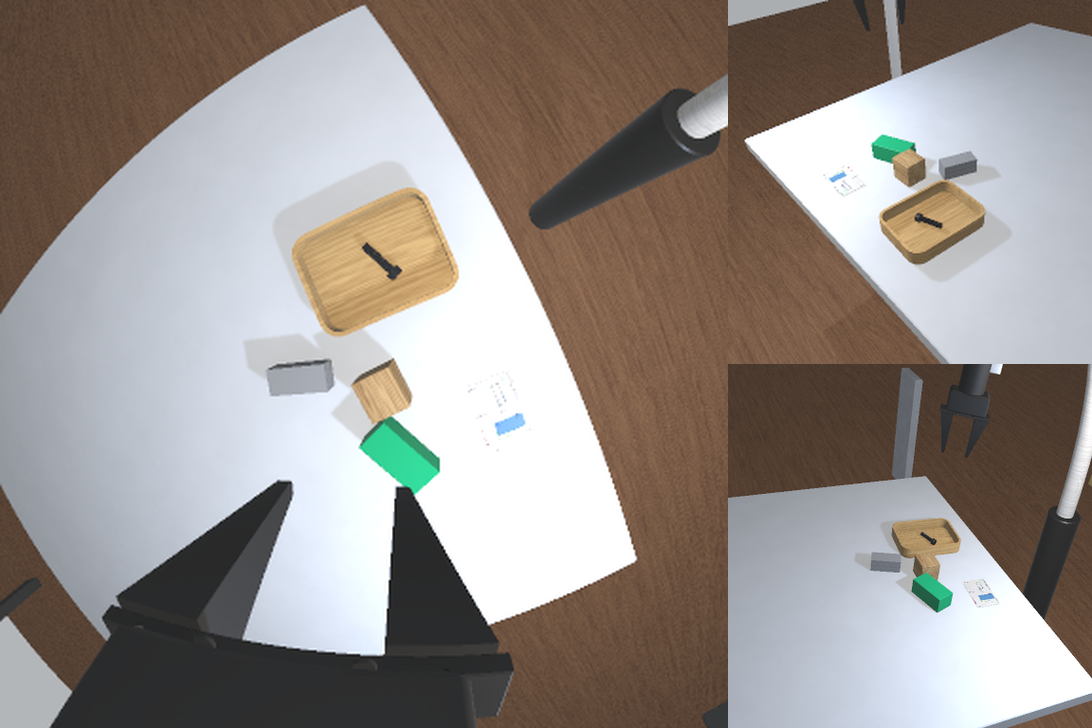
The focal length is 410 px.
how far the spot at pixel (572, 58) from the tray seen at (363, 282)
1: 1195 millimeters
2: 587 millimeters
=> 1
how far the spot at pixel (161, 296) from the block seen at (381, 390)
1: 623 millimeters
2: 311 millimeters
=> 2
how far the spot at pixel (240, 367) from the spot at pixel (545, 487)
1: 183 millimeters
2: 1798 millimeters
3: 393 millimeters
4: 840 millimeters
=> 3
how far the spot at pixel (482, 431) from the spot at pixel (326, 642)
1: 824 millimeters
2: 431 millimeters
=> 2
